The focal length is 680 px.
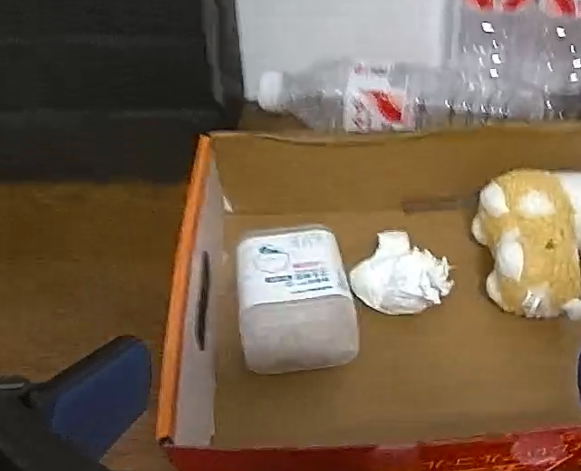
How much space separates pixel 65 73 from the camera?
468 mm

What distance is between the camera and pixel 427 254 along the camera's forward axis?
0.414m

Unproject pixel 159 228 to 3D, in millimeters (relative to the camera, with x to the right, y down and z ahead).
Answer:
(-95, -4, 487)

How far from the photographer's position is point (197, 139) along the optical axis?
0.496m

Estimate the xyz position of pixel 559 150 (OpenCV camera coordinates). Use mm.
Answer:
(188, -58, 443)

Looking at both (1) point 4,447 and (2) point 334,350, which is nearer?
(1) point 4,447

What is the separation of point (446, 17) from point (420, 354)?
0.304 meters

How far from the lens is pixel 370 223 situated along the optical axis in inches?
18.68

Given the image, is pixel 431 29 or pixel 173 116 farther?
pixel 431 29

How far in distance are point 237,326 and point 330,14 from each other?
0.286 meters

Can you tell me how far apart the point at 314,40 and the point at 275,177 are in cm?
17.0

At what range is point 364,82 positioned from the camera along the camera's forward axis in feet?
1.636

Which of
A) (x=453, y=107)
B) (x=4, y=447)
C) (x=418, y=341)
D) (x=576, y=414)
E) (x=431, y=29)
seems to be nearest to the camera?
(x=4, y=447)

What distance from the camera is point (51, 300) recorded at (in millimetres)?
445

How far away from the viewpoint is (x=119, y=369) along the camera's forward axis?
0.133 m

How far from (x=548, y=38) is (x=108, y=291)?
38.4 centimetres

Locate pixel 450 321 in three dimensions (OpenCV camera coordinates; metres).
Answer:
(0.098, 0.054, 0.407)

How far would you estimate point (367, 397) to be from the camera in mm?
374

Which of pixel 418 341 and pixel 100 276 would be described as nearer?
pixel 418 341

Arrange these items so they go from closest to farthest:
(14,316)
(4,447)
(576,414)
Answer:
(4,447)
(576,414)
(14,316)

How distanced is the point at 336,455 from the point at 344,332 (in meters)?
0.101

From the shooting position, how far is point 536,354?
0.382 meters

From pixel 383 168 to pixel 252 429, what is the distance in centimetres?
19.9
